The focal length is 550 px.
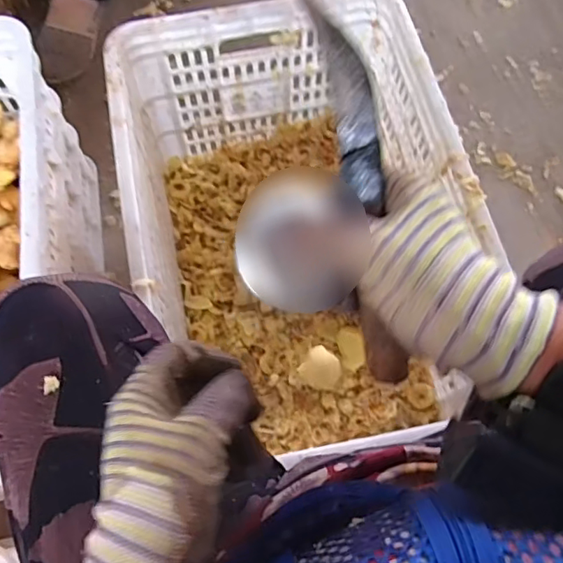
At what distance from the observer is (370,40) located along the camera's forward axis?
2.312ft

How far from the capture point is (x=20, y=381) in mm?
338

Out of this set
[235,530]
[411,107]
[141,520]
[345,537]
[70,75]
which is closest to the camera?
[141,520]

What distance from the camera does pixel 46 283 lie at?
0.368 metres

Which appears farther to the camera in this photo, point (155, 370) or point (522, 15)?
point (522, 15)

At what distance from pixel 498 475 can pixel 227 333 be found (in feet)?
1.795

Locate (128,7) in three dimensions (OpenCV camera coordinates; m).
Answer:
(-0.280, -0.499, 0.990)

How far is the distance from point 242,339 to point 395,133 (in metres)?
0.343

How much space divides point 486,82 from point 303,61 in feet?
1.296

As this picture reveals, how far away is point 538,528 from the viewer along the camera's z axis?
0.245 meters

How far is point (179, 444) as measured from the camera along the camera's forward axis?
0.253m

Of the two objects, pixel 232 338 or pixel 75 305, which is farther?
pixel 232 338

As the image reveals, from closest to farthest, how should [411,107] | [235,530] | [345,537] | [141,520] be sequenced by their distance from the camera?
[141,520] < [345,537] < [235,530] < [411,107]

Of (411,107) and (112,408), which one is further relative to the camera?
(411,107)

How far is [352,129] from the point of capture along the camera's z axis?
0.903ft

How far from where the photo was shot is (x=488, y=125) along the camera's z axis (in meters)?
0.928

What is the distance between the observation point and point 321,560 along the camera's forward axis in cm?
25.6

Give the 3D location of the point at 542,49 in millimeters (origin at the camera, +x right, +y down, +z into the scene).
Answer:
(459, -407, 976)

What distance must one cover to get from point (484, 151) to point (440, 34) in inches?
9.63

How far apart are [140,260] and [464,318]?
36.2 centimetres

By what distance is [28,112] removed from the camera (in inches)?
23.40

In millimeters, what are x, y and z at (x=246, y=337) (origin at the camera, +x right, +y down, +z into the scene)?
(-48, 78, 752)

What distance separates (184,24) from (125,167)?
0.205 metres
